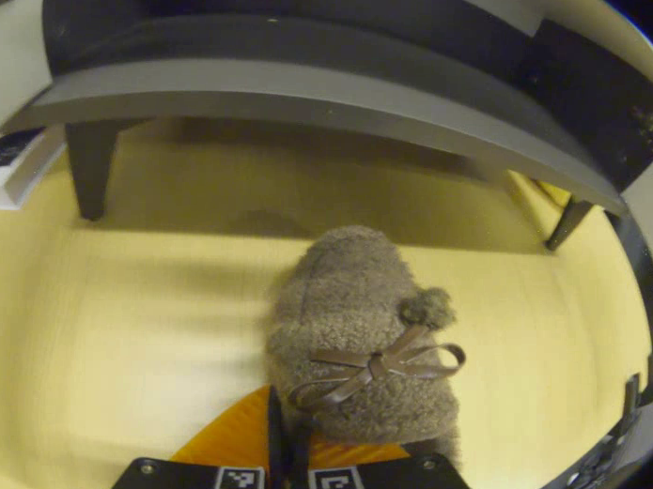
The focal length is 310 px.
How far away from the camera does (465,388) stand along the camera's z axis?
0.516 feet

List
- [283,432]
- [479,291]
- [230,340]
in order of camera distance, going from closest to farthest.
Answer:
1. [283,432]
2. [230,340]
3. [479,291]

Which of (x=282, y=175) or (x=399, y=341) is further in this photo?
(x=282, y=175)

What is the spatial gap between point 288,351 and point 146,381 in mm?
84

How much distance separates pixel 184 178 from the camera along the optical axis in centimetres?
21.5

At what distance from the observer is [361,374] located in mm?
100

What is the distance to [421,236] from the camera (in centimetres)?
22.8

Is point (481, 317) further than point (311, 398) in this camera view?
Yes

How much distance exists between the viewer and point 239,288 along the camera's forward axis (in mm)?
171

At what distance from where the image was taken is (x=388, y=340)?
0.365 ft

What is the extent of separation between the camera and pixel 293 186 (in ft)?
0.769

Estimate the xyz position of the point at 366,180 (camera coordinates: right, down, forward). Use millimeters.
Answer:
(36, -63, 257)

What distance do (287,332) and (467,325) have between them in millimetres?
134

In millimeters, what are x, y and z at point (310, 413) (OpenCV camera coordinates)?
(-3, 70, 93)

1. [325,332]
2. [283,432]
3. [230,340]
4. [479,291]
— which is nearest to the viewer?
[283,432]

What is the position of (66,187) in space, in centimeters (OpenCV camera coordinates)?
(-21.7, -5.9, 17.9)

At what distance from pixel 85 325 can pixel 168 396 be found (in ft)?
0.230

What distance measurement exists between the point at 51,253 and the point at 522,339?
0.361 metres

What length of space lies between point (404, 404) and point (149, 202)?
0.215 meters

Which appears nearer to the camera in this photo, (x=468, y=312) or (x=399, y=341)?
(x=399, y=341)

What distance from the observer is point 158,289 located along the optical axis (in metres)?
0.157

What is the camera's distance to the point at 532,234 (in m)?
0.276
